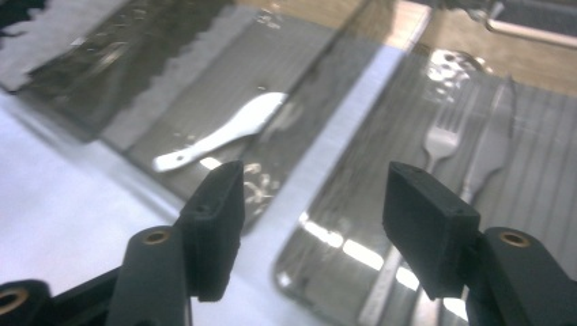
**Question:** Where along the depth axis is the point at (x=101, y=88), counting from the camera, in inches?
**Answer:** 11.8 in

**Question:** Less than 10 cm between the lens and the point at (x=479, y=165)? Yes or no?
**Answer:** no

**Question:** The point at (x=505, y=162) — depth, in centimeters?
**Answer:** 21.7 cm

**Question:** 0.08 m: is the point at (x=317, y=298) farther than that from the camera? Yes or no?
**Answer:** yes

